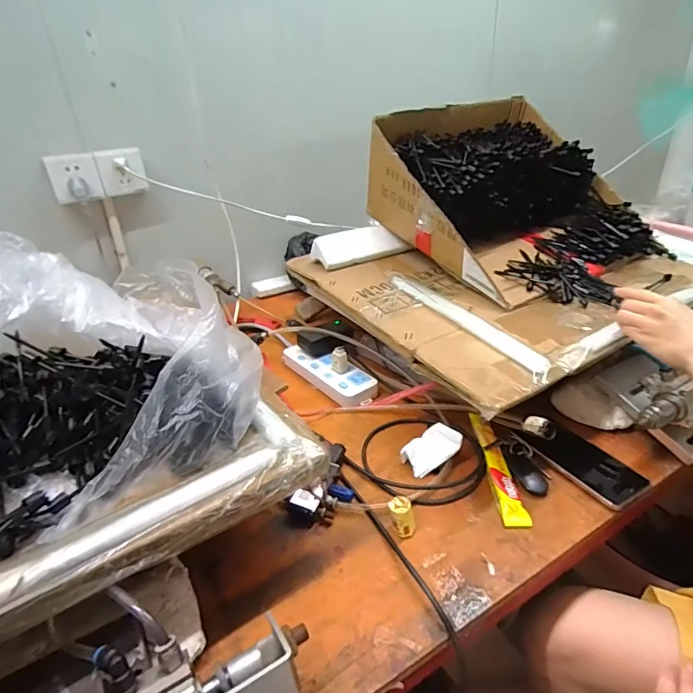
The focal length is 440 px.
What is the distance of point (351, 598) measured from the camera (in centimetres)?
44.6

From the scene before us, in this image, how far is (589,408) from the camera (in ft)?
2.143

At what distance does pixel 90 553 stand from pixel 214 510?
97 mm

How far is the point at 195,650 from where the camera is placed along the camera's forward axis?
1.277 ft

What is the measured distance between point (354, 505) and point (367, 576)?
9.0 cm

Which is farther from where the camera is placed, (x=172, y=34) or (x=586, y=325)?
(x=172, y=34)

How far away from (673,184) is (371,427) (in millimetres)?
2044

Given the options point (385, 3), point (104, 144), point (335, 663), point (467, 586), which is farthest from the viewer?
point (385, 3)

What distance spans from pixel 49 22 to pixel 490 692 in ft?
4.761

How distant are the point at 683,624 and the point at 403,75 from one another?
1.433 metres

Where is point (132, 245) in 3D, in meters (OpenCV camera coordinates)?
(-0.477, -0.226, 0.974)

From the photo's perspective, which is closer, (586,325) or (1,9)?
(586,325)

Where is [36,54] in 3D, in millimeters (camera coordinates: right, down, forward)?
(-556, -524, 785)

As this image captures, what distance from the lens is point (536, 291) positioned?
72.1cm

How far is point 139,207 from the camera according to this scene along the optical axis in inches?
37.33

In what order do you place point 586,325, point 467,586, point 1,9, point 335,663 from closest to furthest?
point 335,663 → point 467,586 → point 586,325 → point 1,9

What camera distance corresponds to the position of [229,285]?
3.301ft

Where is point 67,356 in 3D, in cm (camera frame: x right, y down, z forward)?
(-32.5, 1.2, 50.8)

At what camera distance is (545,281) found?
732 mm

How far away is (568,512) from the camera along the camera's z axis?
1.726ft

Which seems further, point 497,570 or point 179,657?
point 497,570

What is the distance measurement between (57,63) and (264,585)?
3.152ft

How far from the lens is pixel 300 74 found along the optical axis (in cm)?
116.7
